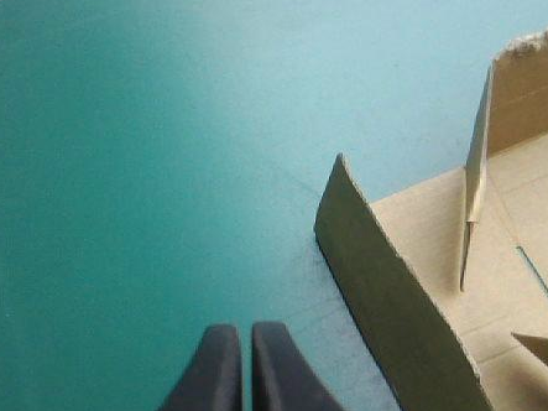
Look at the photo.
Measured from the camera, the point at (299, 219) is 388 millimetres away.
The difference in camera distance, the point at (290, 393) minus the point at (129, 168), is -327 millimetres.
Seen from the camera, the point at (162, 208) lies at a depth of 402 millimetres.
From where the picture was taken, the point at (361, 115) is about 411 millimetres away.
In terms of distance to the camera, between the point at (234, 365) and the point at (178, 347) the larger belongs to the point at (178, 347).
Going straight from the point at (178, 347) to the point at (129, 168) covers 128 millimetres.
